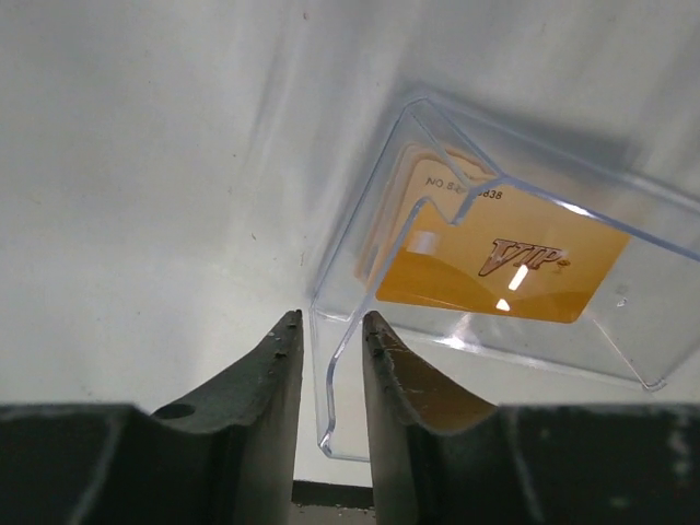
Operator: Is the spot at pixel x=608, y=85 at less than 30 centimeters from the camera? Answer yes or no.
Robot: yes
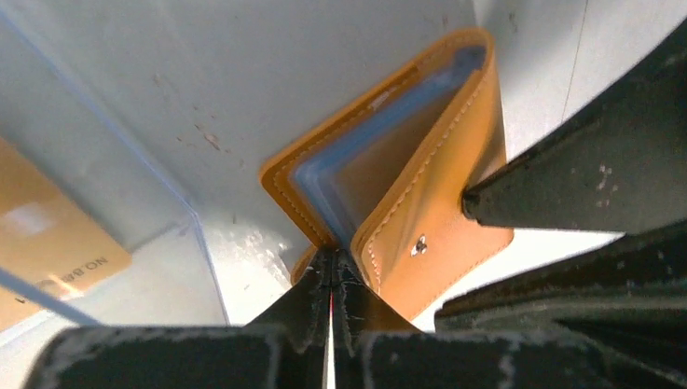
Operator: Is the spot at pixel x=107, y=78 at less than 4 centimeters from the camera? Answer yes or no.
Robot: no
